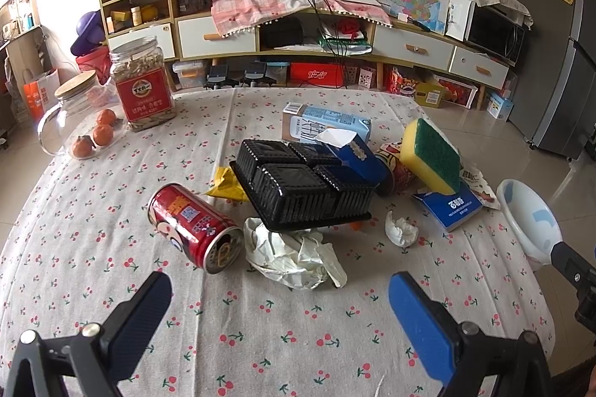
Q1. the red can at (x=193, y=227) how wide
In centimeters, please. Digits only.
A1. 4.7

Q2. The small tissue wad at (x=402, y=229) is how far from the camera? In centimeters, please. Digits only.
A2. 24.8

Q3. The red can at (x=193, y=227) vs the seed jar at (x=143, y=84), which is nearer the lens?
A3. red can

